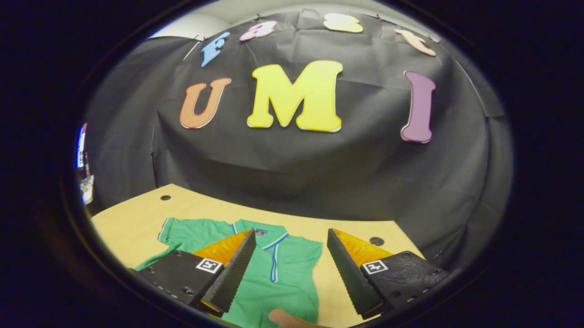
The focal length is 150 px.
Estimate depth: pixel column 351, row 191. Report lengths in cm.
48.4 cm.
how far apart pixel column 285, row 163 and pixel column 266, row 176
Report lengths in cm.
9.6 cm.
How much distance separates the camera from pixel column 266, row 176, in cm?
53.0 cm.
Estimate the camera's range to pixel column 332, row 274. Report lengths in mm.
254 mm.
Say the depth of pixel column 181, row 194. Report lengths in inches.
21.5 in.
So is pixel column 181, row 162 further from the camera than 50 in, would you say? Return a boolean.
False
